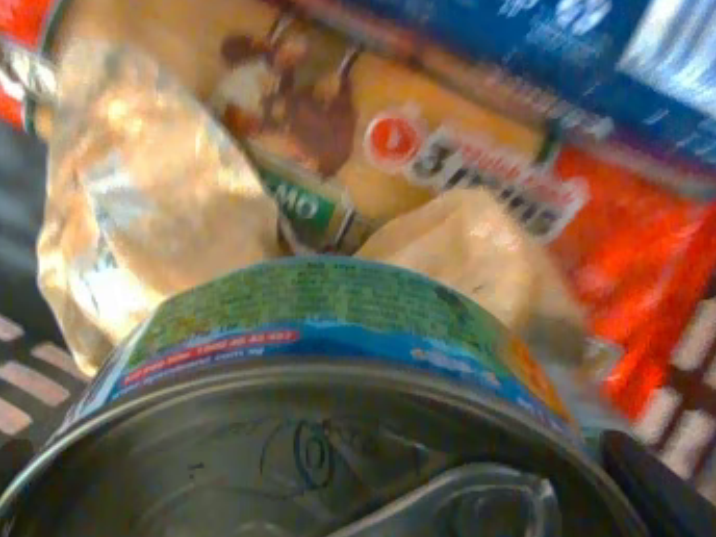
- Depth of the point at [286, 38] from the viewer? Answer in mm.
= 236
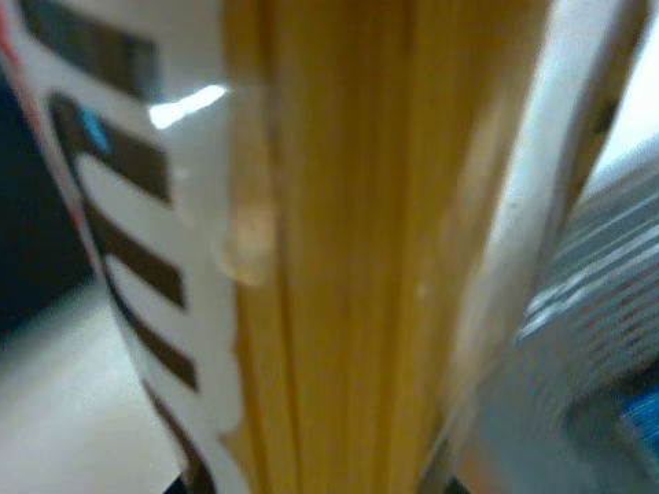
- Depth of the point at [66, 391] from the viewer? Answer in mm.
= 439
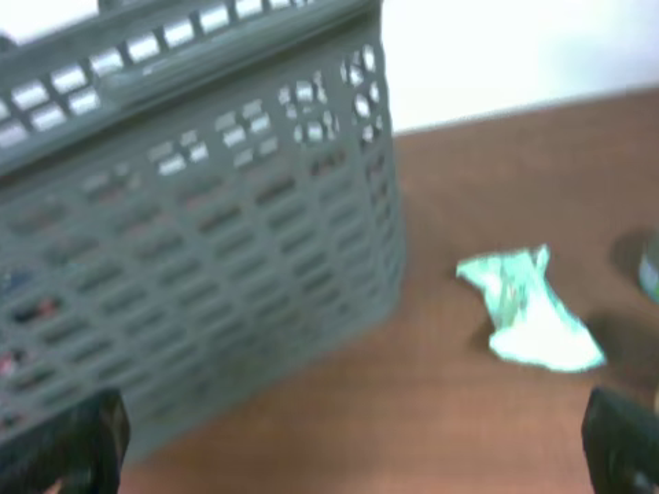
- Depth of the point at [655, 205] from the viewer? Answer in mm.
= 411
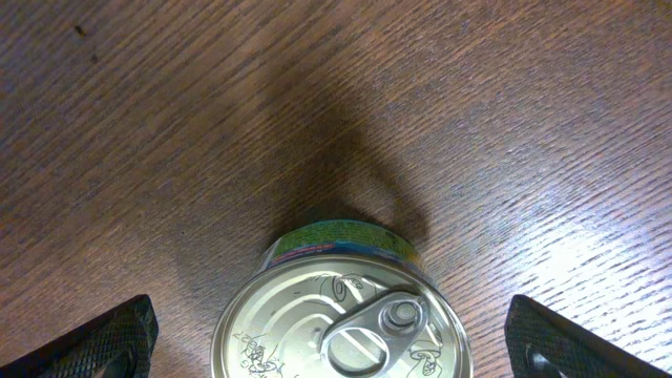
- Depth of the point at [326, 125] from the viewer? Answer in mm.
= 114
